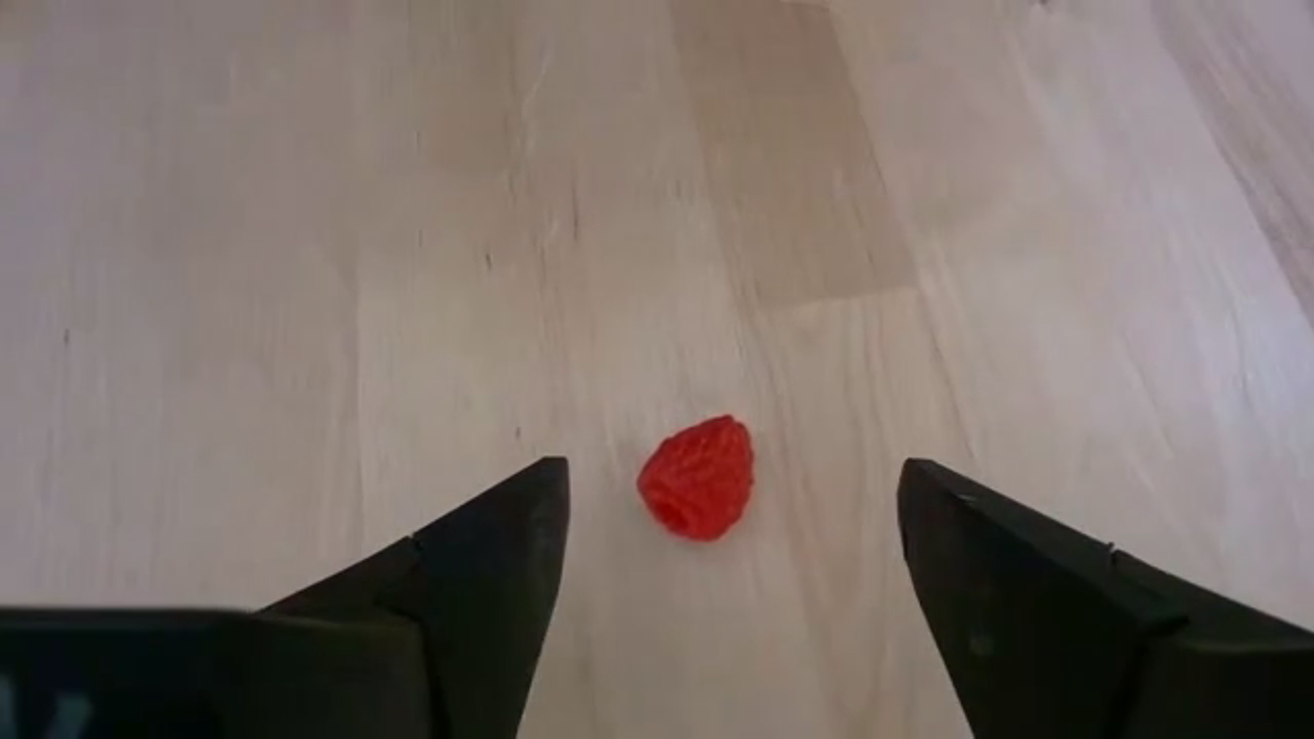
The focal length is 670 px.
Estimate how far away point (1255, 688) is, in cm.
4.7
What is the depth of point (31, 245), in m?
0.17
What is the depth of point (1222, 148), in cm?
18.2
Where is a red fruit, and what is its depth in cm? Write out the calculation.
Position in the image: (694, 479)
Endpoints: (661, 521), (748, 434)
Span in pixels = sqrt((748 - 661)^2 + (521 - 434)^2) = 123 px
True span ≈ 2.6 cm
Depth = focal length * true span / span in pixels = 670 * 2.6 / 123 = 14.2 cm
